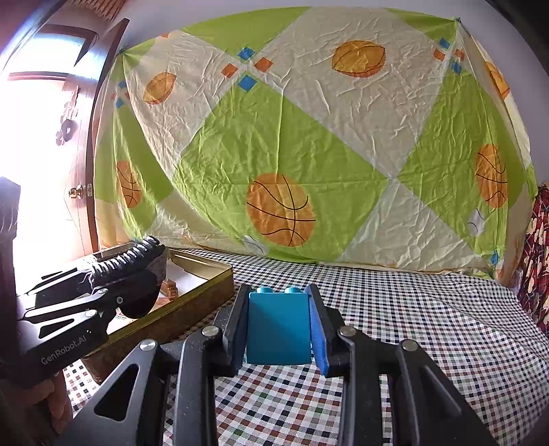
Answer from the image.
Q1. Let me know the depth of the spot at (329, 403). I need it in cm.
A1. 14.6 cm

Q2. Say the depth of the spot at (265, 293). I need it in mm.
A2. 107 mm

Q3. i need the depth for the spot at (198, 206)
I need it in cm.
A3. 51.5 cm

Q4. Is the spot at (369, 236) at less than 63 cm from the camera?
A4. Yes

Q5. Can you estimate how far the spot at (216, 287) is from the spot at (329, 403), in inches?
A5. 8.9 in

